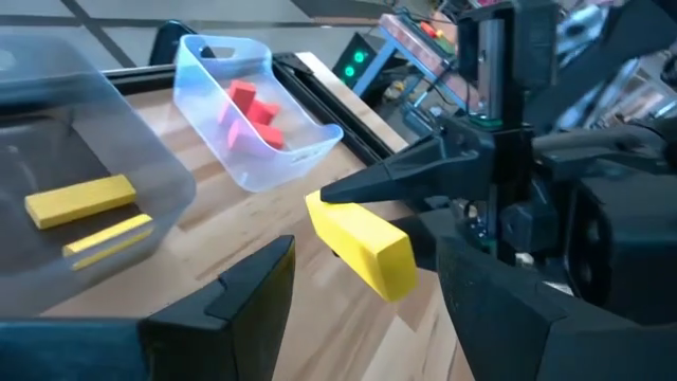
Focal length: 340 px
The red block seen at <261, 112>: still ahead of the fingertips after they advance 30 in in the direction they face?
no
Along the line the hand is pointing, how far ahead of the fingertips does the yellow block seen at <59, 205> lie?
roughly 15.0 cm
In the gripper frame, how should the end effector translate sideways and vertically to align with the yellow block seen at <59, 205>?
23.2 cm left and 4.5 cm down
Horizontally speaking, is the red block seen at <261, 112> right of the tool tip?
no
